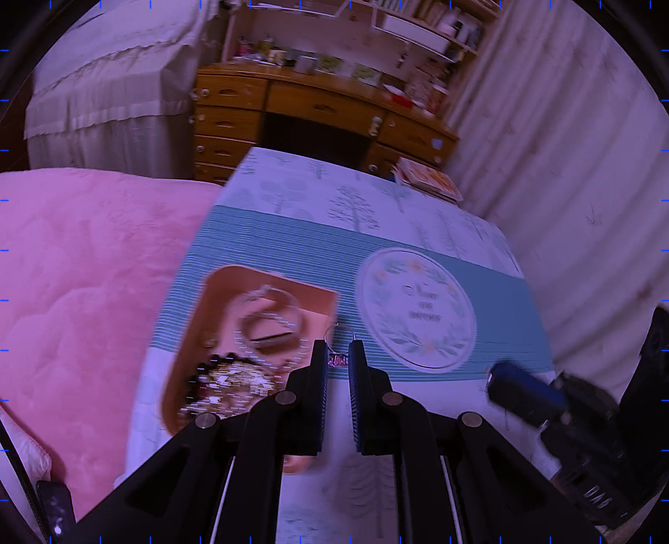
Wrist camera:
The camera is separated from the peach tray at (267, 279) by 252 mm.
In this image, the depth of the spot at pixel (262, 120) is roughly 951 mm.
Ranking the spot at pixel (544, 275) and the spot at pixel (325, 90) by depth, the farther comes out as the spot at pixel (325, 90).
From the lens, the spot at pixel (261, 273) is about 247 mm away.
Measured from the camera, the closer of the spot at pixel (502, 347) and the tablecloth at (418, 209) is the spot at pixel (502, 347).
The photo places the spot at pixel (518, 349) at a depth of 355 mm.
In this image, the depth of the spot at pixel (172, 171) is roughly 1030 mm.
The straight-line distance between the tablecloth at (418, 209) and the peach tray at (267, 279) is 379 mm.
